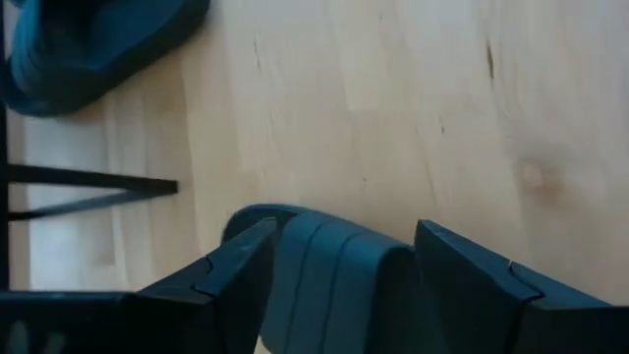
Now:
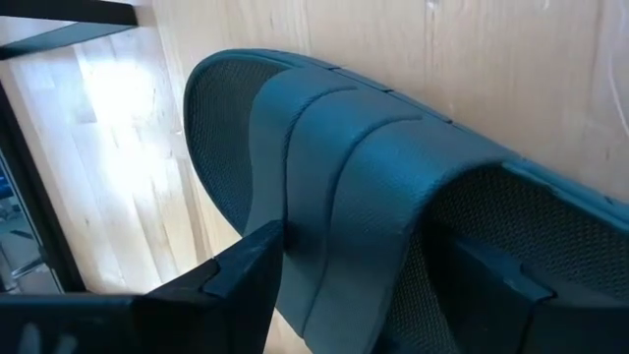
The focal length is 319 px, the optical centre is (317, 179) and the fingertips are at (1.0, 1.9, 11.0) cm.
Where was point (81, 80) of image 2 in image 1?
[110, 231]
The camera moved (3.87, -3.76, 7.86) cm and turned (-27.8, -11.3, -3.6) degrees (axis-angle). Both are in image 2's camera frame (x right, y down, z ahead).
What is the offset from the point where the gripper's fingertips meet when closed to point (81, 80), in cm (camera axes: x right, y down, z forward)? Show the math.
In image 1: (110, 231)
Lens distortion: small
Without the rotation = (110, 231) rotated by (27.8, 11.3, 3.6) degrees = (186, 63)
Parallax in x = 186 - 81 = 105 px
Pixels from centre = 186 - 317 = -131 px
Depth = (focal length * move right - pixels from centre * move ahead) / parallax = (319 * 3.87 - (-131) * 7.86) / 105 = (1234.53 - (-1029.66)) / 105 = 2264.19 / 105 = 21.6 cm
Right of the camera ≈ -16.2 cm
Down from the camera ≈ -6.8 cm
Offset = (right, down, depth) - fingertips = (-16.2, -6.8, 21.6) - (1.0, 1.9, 11.0) = (-17.2, -8.7, 10.6) cm
Between the fingers? no
